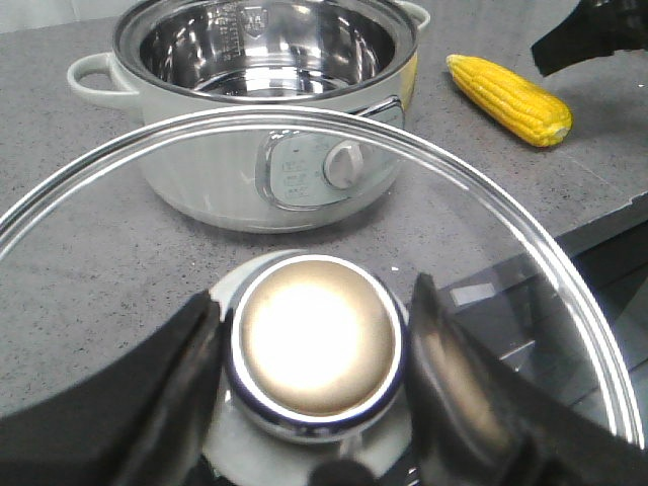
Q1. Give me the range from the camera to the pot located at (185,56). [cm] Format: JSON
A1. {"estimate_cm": 46.3}

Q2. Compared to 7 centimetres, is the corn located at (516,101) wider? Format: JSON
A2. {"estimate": false}

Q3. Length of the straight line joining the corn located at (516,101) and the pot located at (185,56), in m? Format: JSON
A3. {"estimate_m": 0.332}

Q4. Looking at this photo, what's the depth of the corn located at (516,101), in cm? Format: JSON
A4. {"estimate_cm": 51.4}

